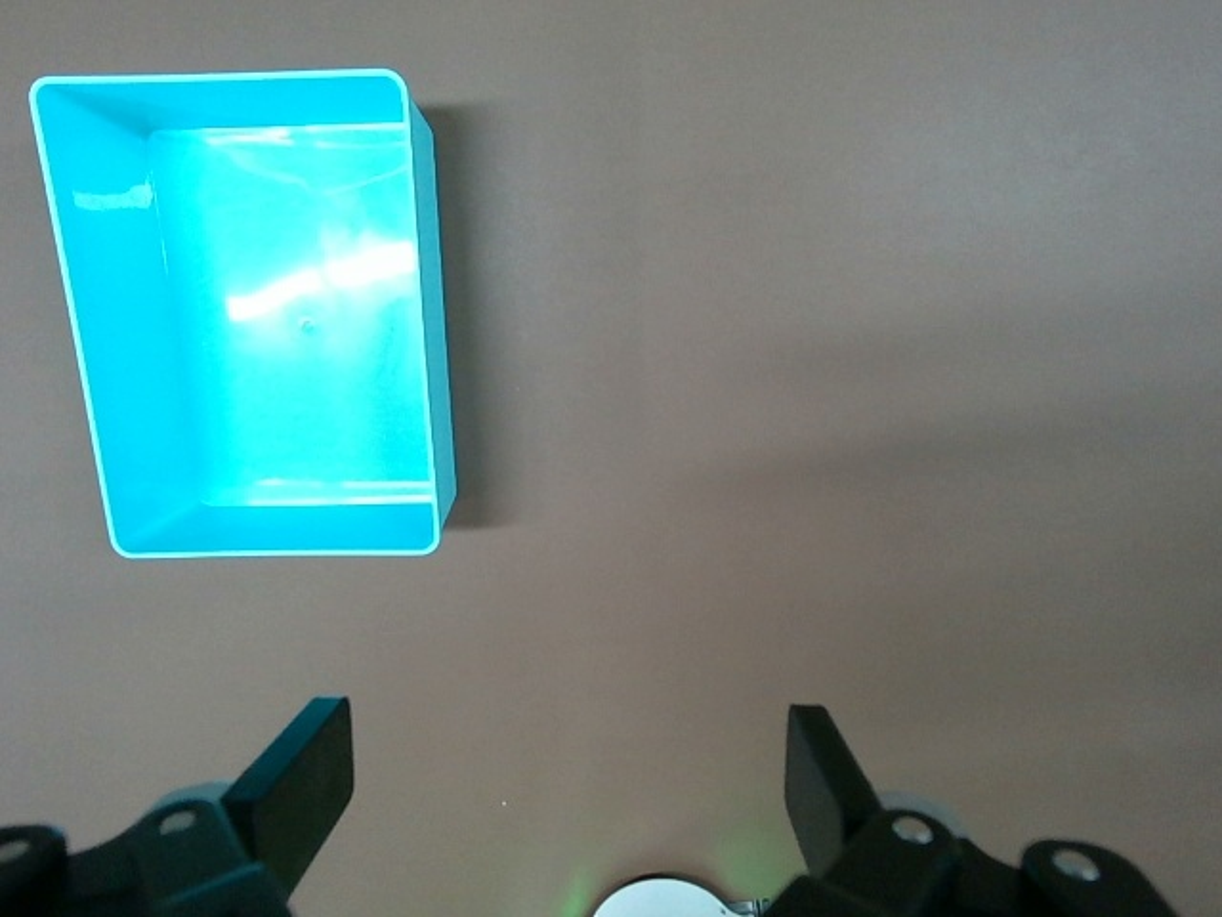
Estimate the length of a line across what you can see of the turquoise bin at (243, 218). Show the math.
True size ≈ 32.6 cm
Opposite edges: (228, 75), (260, 555)
Apparent size = sqrt((260 - 228)^2 + (555 - 75)^2) = 481 px
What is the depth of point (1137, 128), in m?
0.556
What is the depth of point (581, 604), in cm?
64.5
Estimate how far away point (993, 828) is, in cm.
69.1
